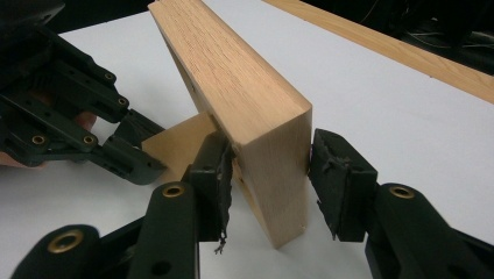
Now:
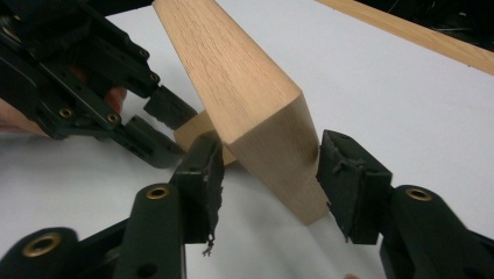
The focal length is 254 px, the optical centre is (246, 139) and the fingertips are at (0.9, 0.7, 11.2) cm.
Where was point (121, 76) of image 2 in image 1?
[88, 101]
